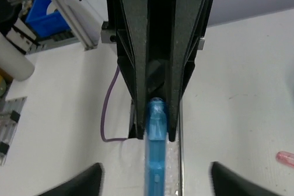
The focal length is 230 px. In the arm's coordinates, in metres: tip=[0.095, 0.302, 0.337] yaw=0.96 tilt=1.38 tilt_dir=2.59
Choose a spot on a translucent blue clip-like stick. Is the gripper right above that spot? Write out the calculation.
Translucent blue clip-like stick: at (154, 141)
Spot straight below the gripper: (156, 160)
Offset right in the picture ≈ 0.007 m
Offset up in the picture ≈ 0.001 m
Picture right, in the arm's axes = (cos(yaw), sin(yaw)) = (cos(0.96), sin(0.96)) = (0.574, 0.819)
Picture up, in the arm's axes = (-sin(yaw), cos(yaw)) = (-0.819, 0.574)
Move = offset right × picture right + offset up × picture up = 0.007 × (0.574, 0.819) + 0.001 × (-0.819, 0.574) = (0.003, 0.006) m
New position = tip + move = (0.095, 0.302) + (0.003, 0.006) = (0.098, 0.308) m
Length of the move = √(0.003² + 0.006²) = 0.007 m
Lined up (within 0.02 m)? 0.007 < 0.02, so yes
